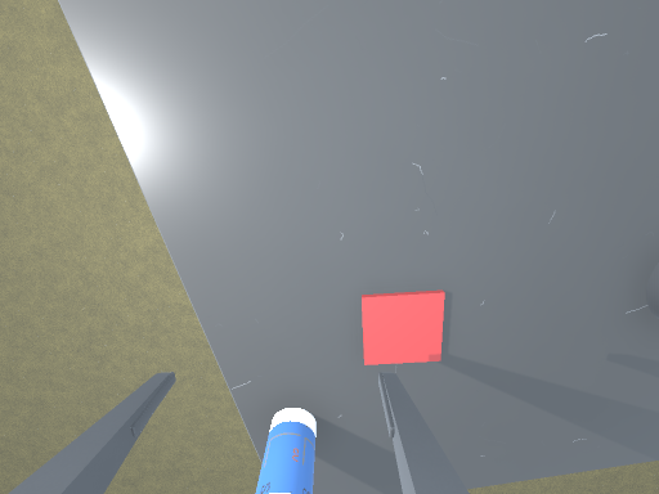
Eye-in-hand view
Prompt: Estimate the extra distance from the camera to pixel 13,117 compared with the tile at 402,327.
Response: My estimate is 82 centimetres.

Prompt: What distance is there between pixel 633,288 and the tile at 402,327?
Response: Estimated: 20 centimetres.

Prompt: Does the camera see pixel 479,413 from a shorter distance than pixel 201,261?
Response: No.

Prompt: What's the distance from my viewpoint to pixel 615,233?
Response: Its depth is about 22 centimetres.

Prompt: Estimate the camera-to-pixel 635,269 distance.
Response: About 23 centimetres from the camera.

